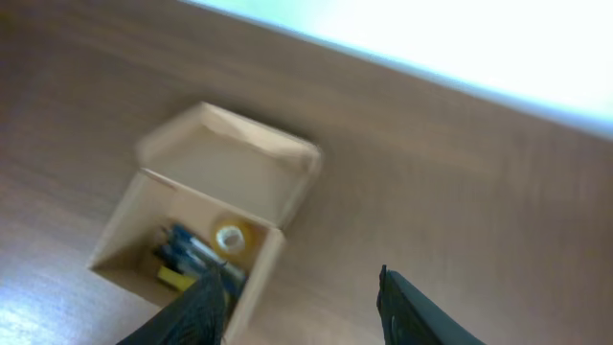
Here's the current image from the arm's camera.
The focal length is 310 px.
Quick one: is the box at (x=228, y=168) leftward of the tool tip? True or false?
True.
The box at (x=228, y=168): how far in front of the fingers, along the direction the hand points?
12.5 inches.
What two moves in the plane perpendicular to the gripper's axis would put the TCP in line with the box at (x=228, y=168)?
Left by 4.1 inches / down by 4.0 inches.
